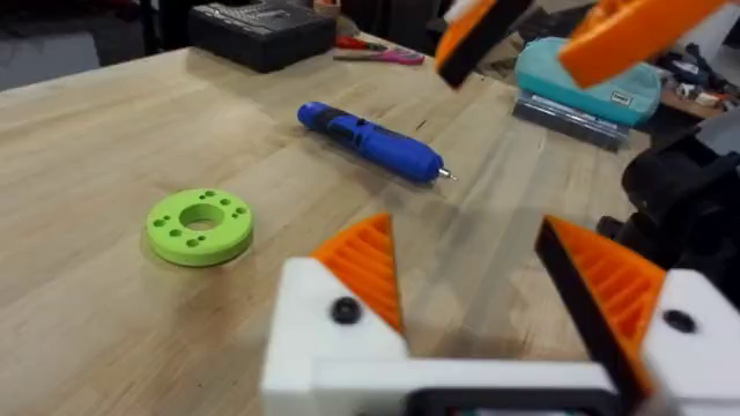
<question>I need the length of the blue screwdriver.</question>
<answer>close to 8.5 inches</answer>
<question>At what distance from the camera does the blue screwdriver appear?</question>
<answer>20.1 inches.</answer>
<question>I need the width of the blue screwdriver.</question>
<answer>Close to 1.7 inches.</answer>
